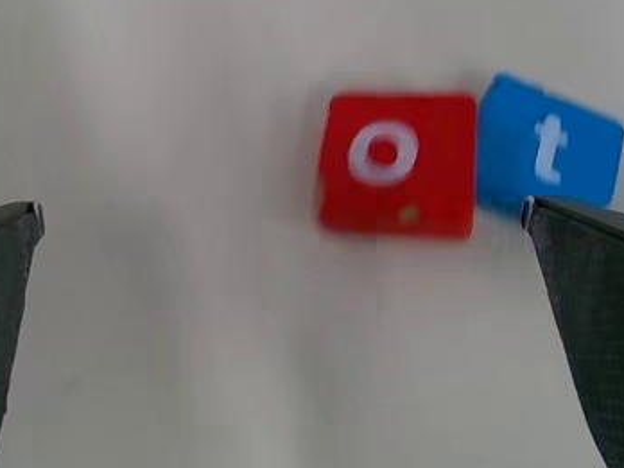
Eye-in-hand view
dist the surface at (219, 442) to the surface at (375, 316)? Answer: That's roughly 44 millimetres.
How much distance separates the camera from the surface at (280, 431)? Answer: Approximately 150 millimetres.
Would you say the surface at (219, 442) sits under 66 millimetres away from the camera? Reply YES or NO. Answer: NO.
